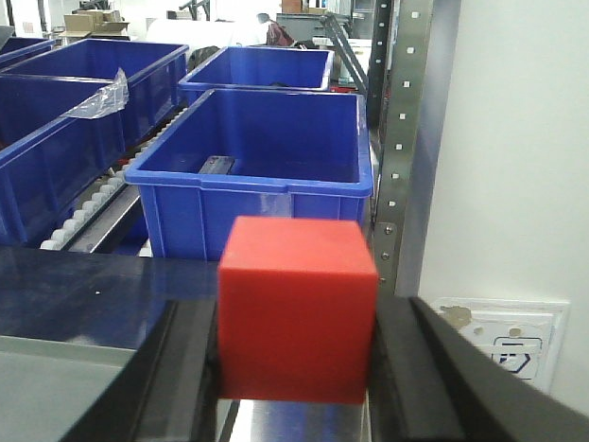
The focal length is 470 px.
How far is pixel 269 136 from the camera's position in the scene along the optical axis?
3.441ft

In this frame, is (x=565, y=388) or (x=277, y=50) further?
(x=277, y=50)

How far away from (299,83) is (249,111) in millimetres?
446

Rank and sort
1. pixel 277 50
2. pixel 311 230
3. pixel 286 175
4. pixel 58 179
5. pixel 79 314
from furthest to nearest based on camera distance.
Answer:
pixel 277 50
pixel 286 175
pixel 58 179
pixel 79 314
pixel 311 230

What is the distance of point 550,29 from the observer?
2.336ft

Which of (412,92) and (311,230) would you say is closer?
(311,230)

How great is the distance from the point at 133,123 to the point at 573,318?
40.21 inches

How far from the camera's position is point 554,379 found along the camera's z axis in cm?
94.8

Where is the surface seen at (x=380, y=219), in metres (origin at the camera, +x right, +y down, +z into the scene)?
(0.142, -0.003, 0.778)

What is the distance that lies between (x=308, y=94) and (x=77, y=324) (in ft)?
2.14

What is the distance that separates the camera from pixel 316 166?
105.7cm

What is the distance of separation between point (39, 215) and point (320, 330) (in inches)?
32.51

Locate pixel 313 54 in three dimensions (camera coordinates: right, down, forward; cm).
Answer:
(5.7, -49.9, 139.2)

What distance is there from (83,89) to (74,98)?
3.4cm

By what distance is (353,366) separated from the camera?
0.341 feet

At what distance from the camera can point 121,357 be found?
1.572 ft

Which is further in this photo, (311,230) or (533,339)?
(533,339)

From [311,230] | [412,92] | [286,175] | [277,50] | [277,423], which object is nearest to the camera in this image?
[311,230]

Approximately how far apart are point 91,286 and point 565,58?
771 millimetres

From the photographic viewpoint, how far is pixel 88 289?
2.015 feet

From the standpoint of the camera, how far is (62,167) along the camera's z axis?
0.85 m

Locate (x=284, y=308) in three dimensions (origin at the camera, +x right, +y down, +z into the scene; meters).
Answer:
(-0.002, 0.018, 0.096)

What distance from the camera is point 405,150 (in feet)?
2.41
